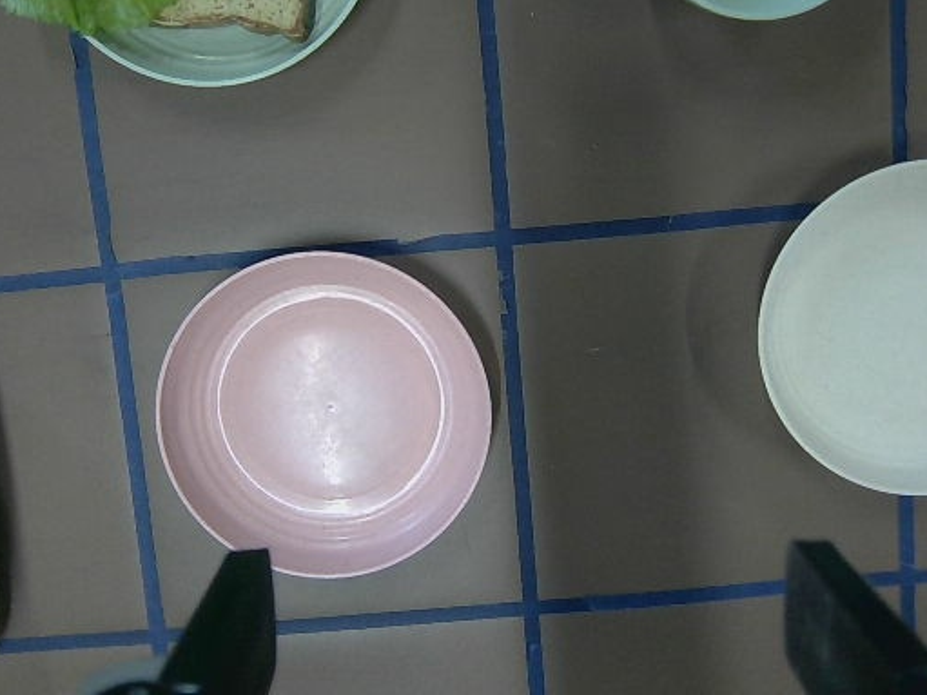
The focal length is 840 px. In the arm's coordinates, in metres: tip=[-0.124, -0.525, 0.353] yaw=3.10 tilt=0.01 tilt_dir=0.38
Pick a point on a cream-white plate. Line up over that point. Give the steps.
Cream-white plate: pixel (898, 294)
Going straight down, the gripper lands at: (485, 289)
Gap right in the image ~ 0.253 m
Gap up in the image ~ -0.004 m
Image right, in the arm's axes = (cos(yaw), sin(yaw)) = (cos(3.10), sin(3.10)) = (-0.999, 0.042)
Image up, in the arm's axes = (-sin(yaw), cos(yaw)) = (-0.042, -0.999)
Move = gap right * image right + gap up * image up = 0.253 * (-0.999, 0.042) + (-0.004) * (-0.042, -0.999) = (-0.253, 0.015) m
Goal = tip + move = (-0.124, -0.525) + (-0.253, 0.015) = (-0.377, -0.510) m
Distance to move = sqrt((-0.253)**2 + 0.015**2) = 0.253 m
Already lined up (within 0.02 m)? 0.253 >= 0.02, so no
